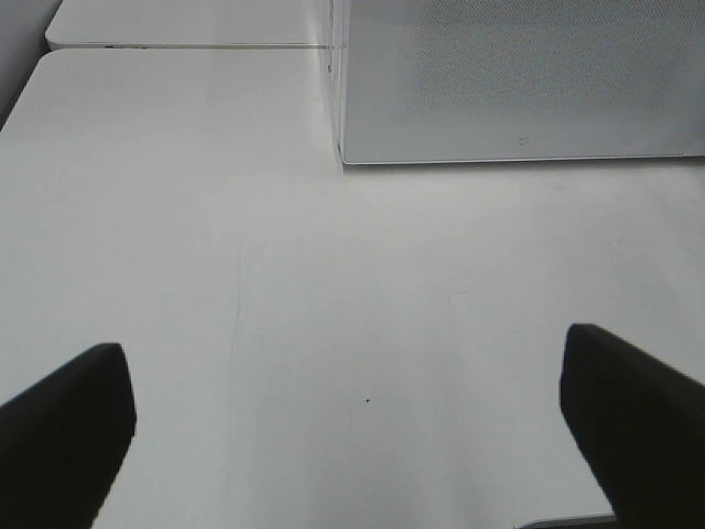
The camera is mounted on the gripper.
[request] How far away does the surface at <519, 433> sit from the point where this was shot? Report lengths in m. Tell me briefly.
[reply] In camera coordinates, the surface at <519, 433> has a depth of 0.367 m.
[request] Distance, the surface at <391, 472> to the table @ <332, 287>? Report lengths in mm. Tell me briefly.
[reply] The distance separating the surface at <391, 472> and the table @ <332, 287> is roughly 150 mm.
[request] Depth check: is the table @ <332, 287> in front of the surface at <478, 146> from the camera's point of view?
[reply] yes
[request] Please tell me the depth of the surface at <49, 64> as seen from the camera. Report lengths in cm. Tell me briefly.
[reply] The surface at <49, 64> is at a depth of 64.0 cm.
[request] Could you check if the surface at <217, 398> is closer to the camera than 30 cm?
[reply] no
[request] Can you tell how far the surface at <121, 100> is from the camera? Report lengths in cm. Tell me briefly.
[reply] The distance between the lens and the surface at <121, 100> is 59.8 cm.
